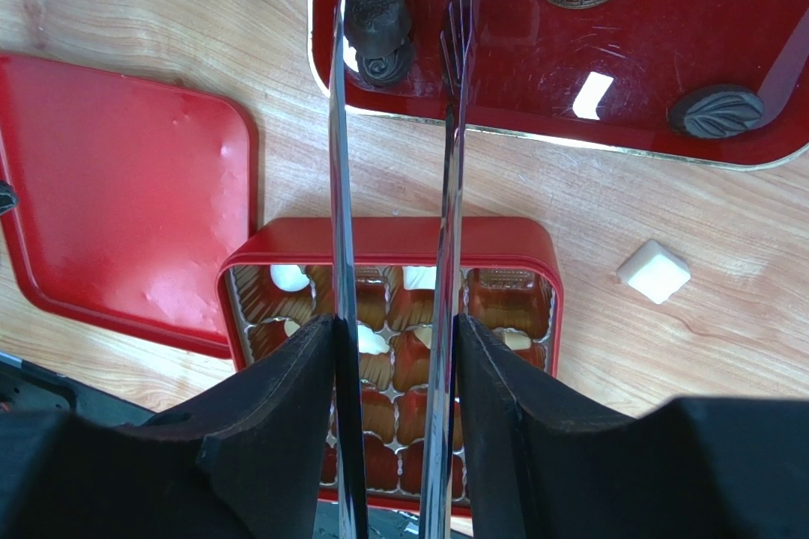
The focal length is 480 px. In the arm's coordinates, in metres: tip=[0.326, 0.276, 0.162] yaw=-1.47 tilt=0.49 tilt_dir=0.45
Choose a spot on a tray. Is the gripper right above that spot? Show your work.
Tray: pixel (784, 47)
Going straight down, the gripper lands at: (439, 196)
Gap right in the image ~ 0.153 m
Gap up in the image ~ 0.078 m
Image right, in the arm's axes = (cos(yaw), sin(yaw)) = (cos(-1.47), sin(-1.47)) = (0.101, -0.995)
Image up, in the arm's axes = (-sin(yaw), cos(yaw)) = (0.995, 0.101)
Move = gap right * image right + gap up * image up = 0.153 * (0.101, -0.995) + 0.078 * (0.995, 0.101) = (0.093, -0.144) m
Goal = tip + move = (0.326, 0.276) + (0.093, -0.144) = (0.419, 0.132) m
Distance to move = sqrt(0.093**2 + (-0.144)**2) = 0.171 m
Lined up (within 0.02 m)? 0.171 >= 0.02, so no
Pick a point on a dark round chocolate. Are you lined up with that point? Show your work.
Dark round chocolate: pixel (717, 113)
Going straight down, the gripper lands at: (439, 196)
Gap right in the image ~ 0.127 m
Gap up in the image ~ 0.051 m
Image right, in the arm's axes = (cos(yaw), sin(yaw)) = (cos(-1.47), sin(-1.47)) = (0.101, -0.995)
Image up, in the arm's axes = (-sin(yaw), cos(yaw)) = (0.995, 0.101)
Move = gap right * image right + gap up * image up = 0.127 * (0.101, -0.995) + 0.051 * (0.995, 0.101) = (0.064, -0.121) m
Goal = tip + move = (0.326, 0.276) + (0.064, -0.121) = (0.390, 0.155) m
Distance to move = sqrt(0.064**2 + (-0.121)**2) = 0.137 m
Lined up (within 0.02 m)? 0.137 >= 0.02, so no
